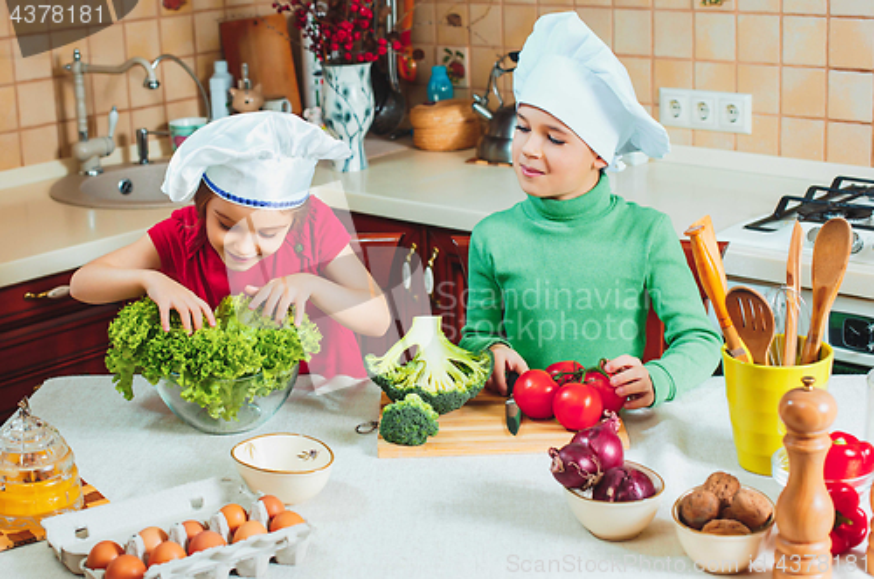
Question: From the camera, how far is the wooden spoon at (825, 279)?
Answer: 176.4 centimetres

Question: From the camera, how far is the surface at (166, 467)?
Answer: 191.7 centimetres

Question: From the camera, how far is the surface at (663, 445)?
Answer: 193.6 centimetres

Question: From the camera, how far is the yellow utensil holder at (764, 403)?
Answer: 181.0 centimetres

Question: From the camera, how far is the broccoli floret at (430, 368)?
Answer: 199.3 centimetres

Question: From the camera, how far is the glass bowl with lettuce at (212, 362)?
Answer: 189.4 centimetres

